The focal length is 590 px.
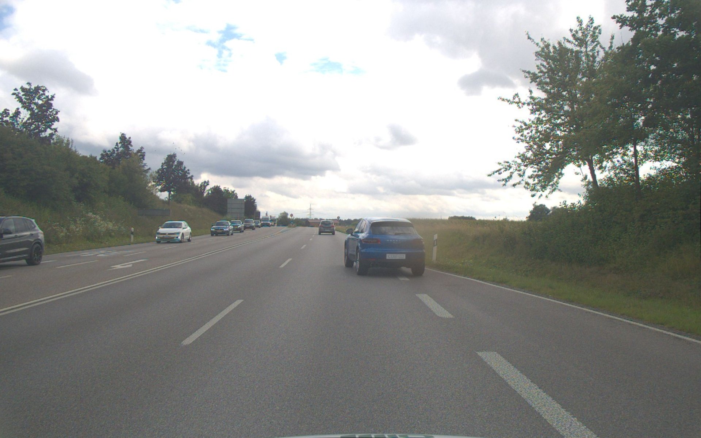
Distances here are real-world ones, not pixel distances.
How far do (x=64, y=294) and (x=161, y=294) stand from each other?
213cm

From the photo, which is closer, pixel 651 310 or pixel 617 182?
pixel 651 310

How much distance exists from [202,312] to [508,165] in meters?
16.7

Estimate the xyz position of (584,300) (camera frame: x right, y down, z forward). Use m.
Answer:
(4.64, 1.65, 12.00)

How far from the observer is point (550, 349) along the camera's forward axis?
276 inches

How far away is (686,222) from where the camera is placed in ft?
50.2

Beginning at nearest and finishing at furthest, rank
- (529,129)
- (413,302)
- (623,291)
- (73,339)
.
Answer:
1. (73,339)
2. (413,302)
3. (623,291)
4. (529,129)

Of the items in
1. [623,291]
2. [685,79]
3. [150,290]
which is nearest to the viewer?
[150,290]

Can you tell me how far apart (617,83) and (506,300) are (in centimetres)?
1018

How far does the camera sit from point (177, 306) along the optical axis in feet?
33.8

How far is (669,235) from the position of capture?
16.2 m

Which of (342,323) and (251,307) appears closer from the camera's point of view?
(342,323)

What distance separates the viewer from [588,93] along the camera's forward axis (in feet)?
64.4

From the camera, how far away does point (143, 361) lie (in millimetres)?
6392

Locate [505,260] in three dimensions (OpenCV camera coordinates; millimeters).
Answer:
(5511, 1571, 21836)

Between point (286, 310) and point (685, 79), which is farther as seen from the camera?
point (685, 79)

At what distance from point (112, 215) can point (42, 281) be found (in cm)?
3489

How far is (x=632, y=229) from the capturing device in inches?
696

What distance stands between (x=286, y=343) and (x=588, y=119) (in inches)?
671

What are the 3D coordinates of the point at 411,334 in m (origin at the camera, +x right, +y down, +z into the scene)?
(0.75, 1.52, 7.92)

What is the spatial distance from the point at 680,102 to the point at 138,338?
53.6 feet

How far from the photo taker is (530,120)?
22207 millimetres

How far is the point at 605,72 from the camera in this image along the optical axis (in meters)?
17.9
